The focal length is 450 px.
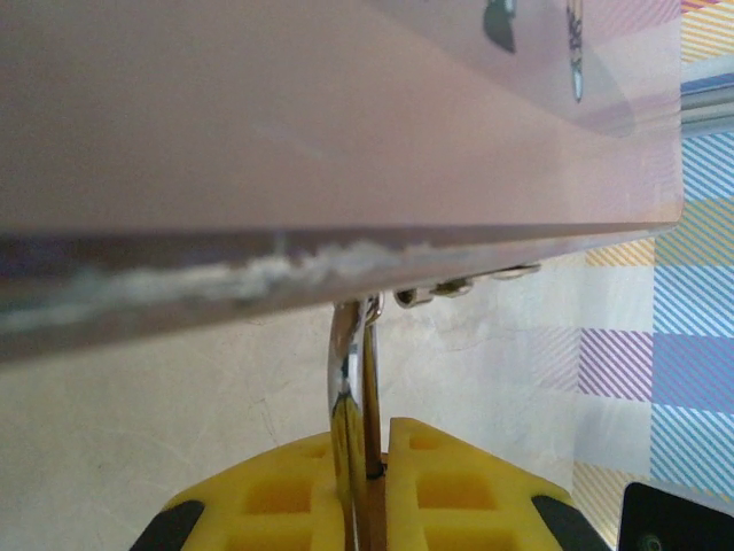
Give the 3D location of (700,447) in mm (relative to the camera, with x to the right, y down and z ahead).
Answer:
(395, 197, 518)

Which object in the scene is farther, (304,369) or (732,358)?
(732,358)

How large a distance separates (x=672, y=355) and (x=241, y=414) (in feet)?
1.964

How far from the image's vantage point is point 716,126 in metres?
0.578

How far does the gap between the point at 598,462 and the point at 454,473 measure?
612 millimetres

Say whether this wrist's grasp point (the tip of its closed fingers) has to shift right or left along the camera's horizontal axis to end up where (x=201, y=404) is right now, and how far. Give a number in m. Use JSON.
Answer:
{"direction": "left", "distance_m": 0.044}

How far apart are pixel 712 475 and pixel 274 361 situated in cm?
59.4

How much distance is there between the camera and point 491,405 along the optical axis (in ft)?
0.993

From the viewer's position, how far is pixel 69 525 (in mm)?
95

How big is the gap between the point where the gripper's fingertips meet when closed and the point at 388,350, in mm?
104

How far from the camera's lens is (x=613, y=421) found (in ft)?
1.871

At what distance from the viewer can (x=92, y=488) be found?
99 mm

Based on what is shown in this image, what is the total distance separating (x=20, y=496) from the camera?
3.47 inches

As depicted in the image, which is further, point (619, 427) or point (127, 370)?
point (619, 427)

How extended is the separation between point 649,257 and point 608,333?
0.114 meters

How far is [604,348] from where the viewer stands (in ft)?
1.956

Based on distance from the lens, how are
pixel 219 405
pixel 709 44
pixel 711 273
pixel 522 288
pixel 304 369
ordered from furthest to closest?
pixel 711 273 > pixel 709 44 > pixel 522 288 > pixel 304 369 > pixel 219 405

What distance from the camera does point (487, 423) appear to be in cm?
29.9

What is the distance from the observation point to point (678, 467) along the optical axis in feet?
1.719

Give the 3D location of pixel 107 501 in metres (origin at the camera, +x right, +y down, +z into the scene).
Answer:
(-0.058, 0.051, 0.101)

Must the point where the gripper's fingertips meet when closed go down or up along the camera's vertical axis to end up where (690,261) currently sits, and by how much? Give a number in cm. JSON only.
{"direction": "up", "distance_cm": 5.5}

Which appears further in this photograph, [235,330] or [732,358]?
[732,358]

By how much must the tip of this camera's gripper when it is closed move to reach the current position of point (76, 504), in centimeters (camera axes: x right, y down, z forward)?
(-6.2, 1.4, 0.3)

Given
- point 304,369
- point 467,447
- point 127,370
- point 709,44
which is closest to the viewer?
point 467,447

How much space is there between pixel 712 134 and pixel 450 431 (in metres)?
0.595

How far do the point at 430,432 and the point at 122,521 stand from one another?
77mm

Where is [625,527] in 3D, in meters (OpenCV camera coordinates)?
(0.100, 0.095, 0.168)
